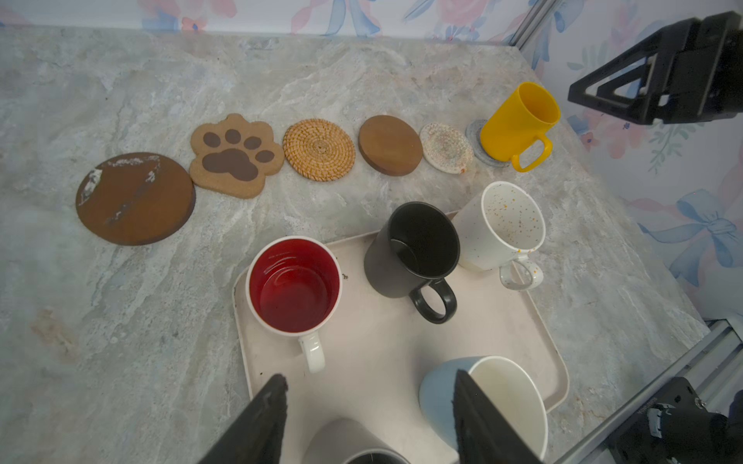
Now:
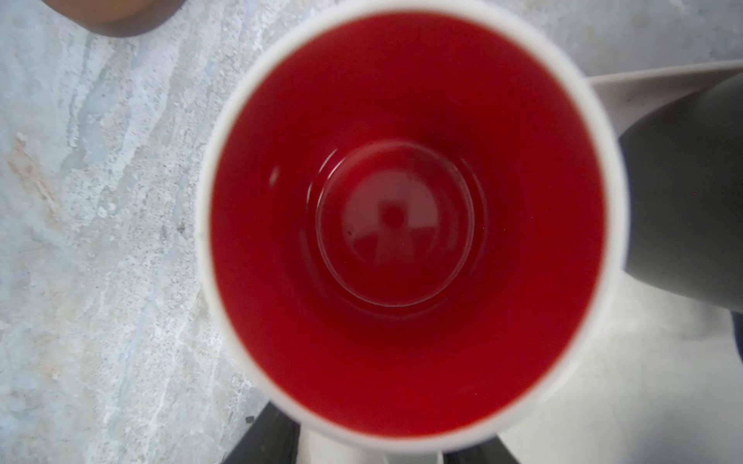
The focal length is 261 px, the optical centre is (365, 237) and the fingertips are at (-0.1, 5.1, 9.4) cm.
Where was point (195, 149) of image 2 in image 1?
[186, 290]
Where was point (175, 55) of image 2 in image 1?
[174, 249]
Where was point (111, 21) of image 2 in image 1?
[141, 239]
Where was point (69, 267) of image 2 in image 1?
[77, 387]
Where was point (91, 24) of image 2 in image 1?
[121, 241]
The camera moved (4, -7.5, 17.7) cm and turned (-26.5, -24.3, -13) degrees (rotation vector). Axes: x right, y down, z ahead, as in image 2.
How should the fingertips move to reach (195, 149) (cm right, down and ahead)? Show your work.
In image 1: (186, 290)
Lens distortion: small
Without the rotation = (186, 290) rotated by (26.5, 24.3, 13) degrees = (322, 142)
Parallax in x = 322 - 195 = 127 px
Pixels from centre = 322 - 365 = -43 px
Depth = (focal length · move right - pixels from centre · move ahead) / parallax = (261 · 4 - (-43) · 17.7) / 127 = (1044 - (-761.1)) / 127 = 1805.1 / 127 = 14.2 cm
Right of the camera ≈ -9.3 cm
Down from the camera ≈ -4.5 cm
From the fingertips = (right, down, depth) - fingertips = (-9.3, -4.5, 14.2) - (-0.1, 5.1, 9.4) = (-9.2, -9.6, 4.8) cm
Between the fingers? no
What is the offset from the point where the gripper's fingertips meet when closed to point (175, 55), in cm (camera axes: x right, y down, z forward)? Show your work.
In image 1: (174, 249)
Lens distortion: small
Without the rotation = (174, 249) rotated by (26.5, 24.3, 13) degrees = (314, 101)
Parallax in x = 314 - 175 = 139 px
Pixels from centre = 314 - 365 = -51 px
Depth = (focal length · move right - pixels from centre · move ahead) / parallax = (261 · 4 - (-51) · 17.7) / 139 = (1044 - (-902.7)) / 139 = 1946.7 / 139 = 14.0 cm
Right of the camera ≈ -10.2 cm
Down from the camera ≈ -9.2 cm
From the fingertips = (right, down, depth) - fingertips = (-10.2, -9.2, 14.0) - (-0.1, 5.1, 9.4) = (-10.1, -14.3, 4.6) cm
Between the fingers? no
